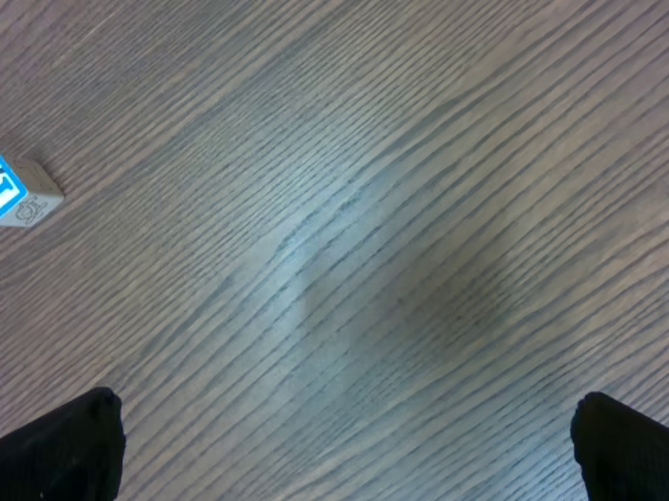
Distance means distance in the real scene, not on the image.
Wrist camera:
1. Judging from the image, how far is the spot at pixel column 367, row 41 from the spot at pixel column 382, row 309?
15.9 centimeters.
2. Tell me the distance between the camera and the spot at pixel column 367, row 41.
26.4 centimeters.
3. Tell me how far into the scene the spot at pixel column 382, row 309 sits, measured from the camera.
26.7 centimeters.
